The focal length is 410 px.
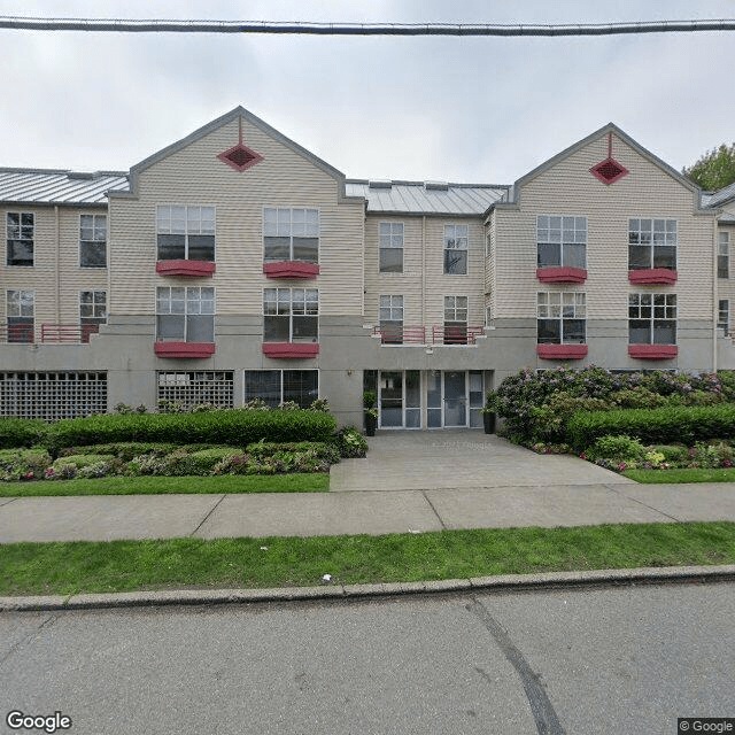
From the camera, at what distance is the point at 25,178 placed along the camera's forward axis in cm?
1961

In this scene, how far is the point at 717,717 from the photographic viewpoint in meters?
2.83

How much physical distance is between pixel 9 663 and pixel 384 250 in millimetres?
16445

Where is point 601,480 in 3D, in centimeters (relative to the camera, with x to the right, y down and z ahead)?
(498, 241, 880)

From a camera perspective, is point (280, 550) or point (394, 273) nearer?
point (280, 550)

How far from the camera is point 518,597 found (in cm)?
430

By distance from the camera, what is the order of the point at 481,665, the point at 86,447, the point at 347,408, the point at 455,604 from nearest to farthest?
the point at 481,665 < the point at 455,604 < the point at 86,447 < the point at 347,408

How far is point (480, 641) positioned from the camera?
11.9ft

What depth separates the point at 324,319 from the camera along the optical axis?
15.4 meters

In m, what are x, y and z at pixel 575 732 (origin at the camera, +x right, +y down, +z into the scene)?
(1.36, 2.38, 2.70)

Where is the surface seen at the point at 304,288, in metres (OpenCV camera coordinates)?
(-2.34, -2.94, 15.45)

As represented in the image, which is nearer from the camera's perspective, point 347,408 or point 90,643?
point 90,643

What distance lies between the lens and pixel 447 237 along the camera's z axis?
17828mm

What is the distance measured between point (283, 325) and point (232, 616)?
1220 cm

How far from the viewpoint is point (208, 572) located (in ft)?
15.3

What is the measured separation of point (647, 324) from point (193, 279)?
17.9 m

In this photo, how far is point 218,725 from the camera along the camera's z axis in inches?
108

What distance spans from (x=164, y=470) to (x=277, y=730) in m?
7.86

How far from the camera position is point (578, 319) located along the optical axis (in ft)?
54.5

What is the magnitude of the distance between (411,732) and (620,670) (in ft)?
5.92

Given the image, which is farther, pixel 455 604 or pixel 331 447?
pixel 331 447

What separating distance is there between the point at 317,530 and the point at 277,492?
2.24 metres

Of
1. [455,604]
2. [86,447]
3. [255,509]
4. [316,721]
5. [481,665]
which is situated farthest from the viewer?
[86,447]
